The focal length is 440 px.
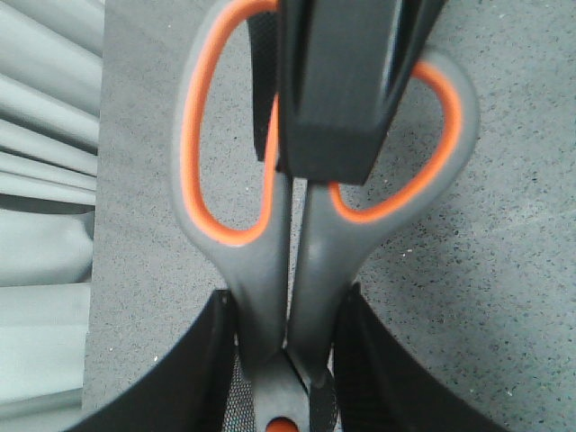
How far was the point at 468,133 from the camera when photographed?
0.105 m

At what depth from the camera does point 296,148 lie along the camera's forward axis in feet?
0.325

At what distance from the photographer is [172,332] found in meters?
0.478

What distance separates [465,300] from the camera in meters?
0.330

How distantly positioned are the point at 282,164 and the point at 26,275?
0.561 meters

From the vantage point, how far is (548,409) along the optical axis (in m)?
0.286

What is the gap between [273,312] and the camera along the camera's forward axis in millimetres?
116

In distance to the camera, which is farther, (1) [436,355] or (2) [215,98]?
(2) [215,98]

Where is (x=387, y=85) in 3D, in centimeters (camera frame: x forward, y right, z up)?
(8.5, 1.9, 2.1)

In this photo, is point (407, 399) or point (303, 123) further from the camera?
point (303, 123)

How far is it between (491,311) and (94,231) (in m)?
0.496

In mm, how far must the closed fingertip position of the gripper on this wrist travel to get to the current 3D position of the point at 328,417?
40

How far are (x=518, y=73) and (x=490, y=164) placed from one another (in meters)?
0.077

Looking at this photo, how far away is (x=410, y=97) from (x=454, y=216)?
0.118 metres

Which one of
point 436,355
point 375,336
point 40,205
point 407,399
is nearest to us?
point 407,399

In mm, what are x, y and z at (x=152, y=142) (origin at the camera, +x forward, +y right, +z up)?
(589, -180, 73)

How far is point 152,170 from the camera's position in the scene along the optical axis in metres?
0.573

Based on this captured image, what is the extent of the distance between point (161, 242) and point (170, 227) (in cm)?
2.1

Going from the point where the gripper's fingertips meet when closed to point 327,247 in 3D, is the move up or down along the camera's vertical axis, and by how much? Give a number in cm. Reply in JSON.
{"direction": "up", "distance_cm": 2.1}

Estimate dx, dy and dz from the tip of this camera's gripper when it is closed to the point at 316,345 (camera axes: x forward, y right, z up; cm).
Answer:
(0.1, 0.8, -0.6)

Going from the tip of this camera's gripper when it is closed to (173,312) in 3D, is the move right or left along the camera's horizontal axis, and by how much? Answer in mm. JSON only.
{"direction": "left", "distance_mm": 125}

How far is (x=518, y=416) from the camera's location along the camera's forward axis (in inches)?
11.56

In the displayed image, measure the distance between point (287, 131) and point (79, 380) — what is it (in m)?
0.558

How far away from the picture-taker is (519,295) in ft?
1.023

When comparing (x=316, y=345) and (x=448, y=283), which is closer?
(x=316, y=345)

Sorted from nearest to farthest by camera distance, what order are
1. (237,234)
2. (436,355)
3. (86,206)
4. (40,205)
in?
(237,234) → (436,355) → (40,205) → (86,206)

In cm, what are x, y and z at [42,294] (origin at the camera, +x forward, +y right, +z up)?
(52.7, -28.9, -11.4)
